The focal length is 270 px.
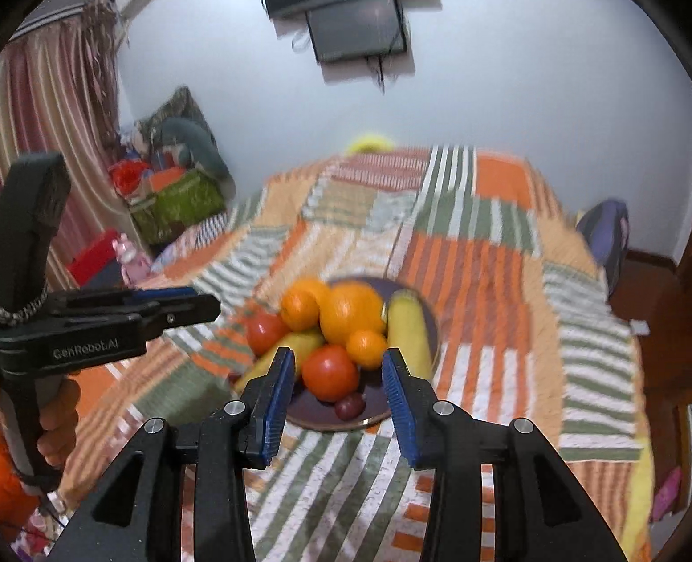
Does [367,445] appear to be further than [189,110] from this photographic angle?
No

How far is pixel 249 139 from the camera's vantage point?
1.326m

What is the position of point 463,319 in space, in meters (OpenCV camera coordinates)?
(0.124, 0.040, 0.269)

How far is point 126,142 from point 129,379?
187.5 centimetres

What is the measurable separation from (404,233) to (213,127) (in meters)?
1.513

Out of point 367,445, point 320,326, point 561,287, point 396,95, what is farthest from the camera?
point 396,95

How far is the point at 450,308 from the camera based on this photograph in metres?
0.287

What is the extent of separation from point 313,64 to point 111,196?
4.581 feet

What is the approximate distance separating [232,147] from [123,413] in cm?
155.4

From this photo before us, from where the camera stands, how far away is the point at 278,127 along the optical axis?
124.8 cm

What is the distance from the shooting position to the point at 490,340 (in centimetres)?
24.3

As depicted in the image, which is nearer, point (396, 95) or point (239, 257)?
point (239, 257)

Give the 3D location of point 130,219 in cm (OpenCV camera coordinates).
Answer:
(-135.1, -40.4, 131.2)

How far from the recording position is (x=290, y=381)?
9.8 centimetres

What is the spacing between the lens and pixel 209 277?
42.8 centimetres

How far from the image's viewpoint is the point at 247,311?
34.2 cm

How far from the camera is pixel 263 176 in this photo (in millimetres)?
1472

